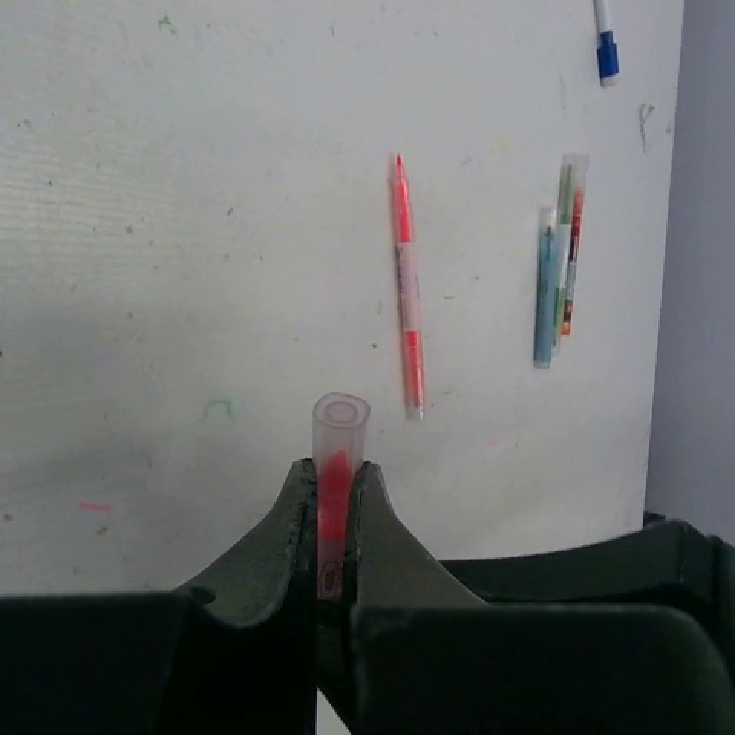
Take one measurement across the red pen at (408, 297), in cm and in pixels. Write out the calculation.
Actual size: about 14.6 cm
Endpoints: (399, 155), (417, 418)
Size in the image = sqrt((417 - 399)^2 + (418 - 155)^2) = 264 px
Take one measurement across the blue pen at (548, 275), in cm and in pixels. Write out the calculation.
Actual size: about 12.1 cm
Endpoints: (544, 368), (551, 207)
Size in the image = sqrt((551 - 544)^2 + (368 - 207)^2) = 161 px
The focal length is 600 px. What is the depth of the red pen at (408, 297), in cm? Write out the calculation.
Distance = focal length * actual size / size in the image = 600 * 14.6 / 264 = 33.2 cm
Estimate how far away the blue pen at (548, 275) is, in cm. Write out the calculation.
Distance = focal length * actual size / size in the image = 600 * 12.1 / 161 = 45.1 cm
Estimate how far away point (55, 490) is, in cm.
20.6
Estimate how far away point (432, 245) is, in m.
0.345
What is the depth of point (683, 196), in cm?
66.7
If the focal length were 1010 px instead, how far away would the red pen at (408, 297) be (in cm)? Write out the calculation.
Distance = focal length * actual size / size in the image = 1010 * 14.6 / 264 = 55.9 cm
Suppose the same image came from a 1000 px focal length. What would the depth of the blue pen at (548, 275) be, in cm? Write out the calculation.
Distance = focal length * actual size / size in the image = 1000 * 12.1 / 161 = 75.2 cm
